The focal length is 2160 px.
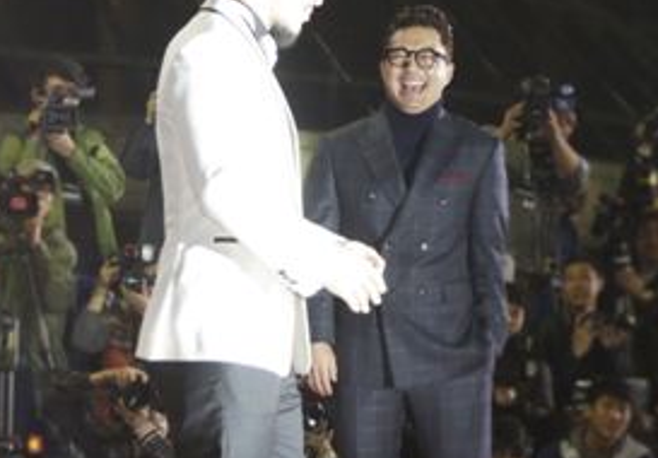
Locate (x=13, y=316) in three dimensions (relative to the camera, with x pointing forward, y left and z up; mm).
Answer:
(7558, 1106, -308)

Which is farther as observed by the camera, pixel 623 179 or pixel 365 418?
pixel 623 179

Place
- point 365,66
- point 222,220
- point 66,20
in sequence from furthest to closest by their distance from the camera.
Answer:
point 66,20 → point 365,66 → point 222,220

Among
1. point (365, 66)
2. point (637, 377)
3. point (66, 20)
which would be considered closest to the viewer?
point (637, 377)

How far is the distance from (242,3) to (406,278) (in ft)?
4.57

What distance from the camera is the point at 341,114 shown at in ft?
36.6

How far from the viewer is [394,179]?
4.72m

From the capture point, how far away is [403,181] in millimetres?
4724

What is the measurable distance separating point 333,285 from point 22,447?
13.4 ft

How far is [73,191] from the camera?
7.72 meters

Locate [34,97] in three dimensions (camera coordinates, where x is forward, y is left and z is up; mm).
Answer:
(7847, 1064, 474)

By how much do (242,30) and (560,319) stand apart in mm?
5531

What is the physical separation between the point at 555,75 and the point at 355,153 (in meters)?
11.7

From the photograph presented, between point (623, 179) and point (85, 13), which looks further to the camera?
point (85, 13)

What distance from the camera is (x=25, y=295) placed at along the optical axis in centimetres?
765

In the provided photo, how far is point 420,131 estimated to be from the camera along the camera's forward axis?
15.6 feet

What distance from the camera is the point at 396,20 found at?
4.85 m

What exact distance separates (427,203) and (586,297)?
425 cm

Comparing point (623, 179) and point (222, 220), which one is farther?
point (623, 179)

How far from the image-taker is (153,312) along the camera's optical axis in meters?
3.32

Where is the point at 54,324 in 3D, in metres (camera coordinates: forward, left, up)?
(7.52, 0.96, -0.33)

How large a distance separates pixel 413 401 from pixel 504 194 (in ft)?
1.67

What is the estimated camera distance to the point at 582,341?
864 centimetres
